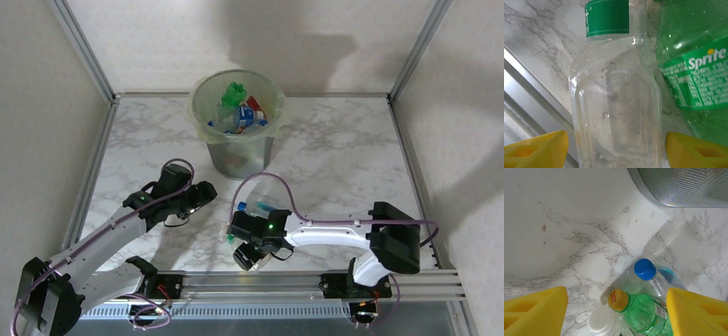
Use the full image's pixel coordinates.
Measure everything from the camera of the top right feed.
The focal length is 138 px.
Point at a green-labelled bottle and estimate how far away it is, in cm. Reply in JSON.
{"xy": [616, 112], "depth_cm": 13.0}
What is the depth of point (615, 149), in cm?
13.7
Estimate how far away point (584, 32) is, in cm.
12.4
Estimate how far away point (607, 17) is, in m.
0.09
